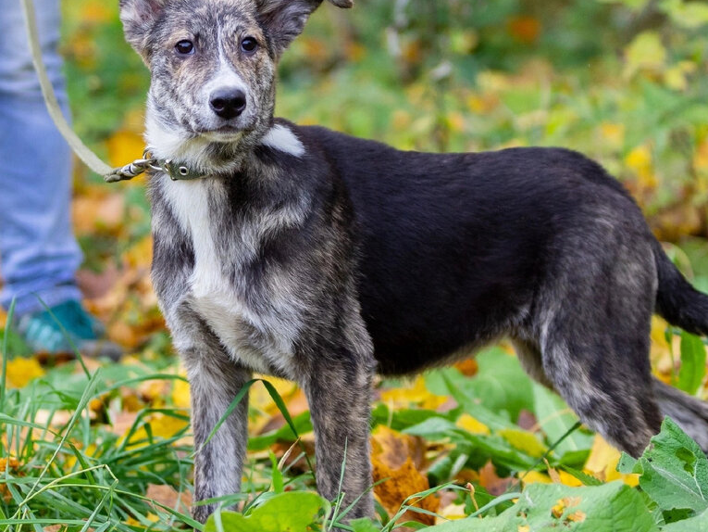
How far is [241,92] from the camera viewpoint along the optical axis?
2.80m

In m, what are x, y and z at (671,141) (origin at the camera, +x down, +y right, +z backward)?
(-0.65, 1.67, -5.41)

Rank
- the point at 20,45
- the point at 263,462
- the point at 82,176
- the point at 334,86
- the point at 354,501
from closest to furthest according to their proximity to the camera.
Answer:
the point at 354,501 < the point at 263,462 < the point at 20,45 < the point at 82,176 < the point at 334,86

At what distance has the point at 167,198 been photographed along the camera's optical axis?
3081mm

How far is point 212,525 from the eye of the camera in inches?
91.9

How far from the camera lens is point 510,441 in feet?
11.7

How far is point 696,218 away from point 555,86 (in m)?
2.23

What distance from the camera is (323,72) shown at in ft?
33.4

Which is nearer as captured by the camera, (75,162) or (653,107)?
(653,107)

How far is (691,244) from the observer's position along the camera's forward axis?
511 cm

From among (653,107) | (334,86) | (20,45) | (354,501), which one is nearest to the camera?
(354,501)

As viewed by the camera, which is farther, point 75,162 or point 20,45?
point 75,162

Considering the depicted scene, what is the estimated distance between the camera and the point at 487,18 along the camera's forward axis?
9.98 metres

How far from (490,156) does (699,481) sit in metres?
1.23

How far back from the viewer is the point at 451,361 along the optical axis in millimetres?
3314

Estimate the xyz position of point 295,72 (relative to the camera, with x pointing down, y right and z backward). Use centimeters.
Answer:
(-187, -56, -1001)

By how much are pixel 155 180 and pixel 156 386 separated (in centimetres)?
119

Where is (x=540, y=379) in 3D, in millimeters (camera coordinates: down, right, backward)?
(390, 644, -3569)

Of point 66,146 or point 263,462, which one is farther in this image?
point 66,146

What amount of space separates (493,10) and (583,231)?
7.25 m

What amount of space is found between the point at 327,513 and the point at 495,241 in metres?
1.14

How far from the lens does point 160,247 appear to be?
3.09 m

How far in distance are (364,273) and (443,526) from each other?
3.22 ft
